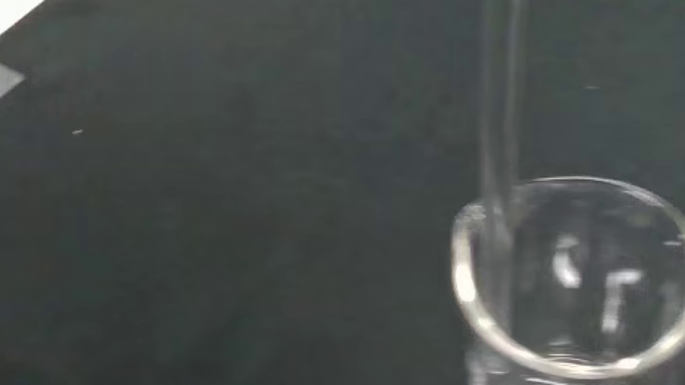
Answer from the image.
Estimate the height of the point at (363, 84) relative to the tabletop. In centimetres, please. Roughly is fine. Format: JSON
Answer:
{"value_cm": 0}
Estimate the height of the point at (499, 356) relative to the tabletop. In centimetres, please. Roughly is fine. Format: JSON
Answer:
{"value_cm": 9}
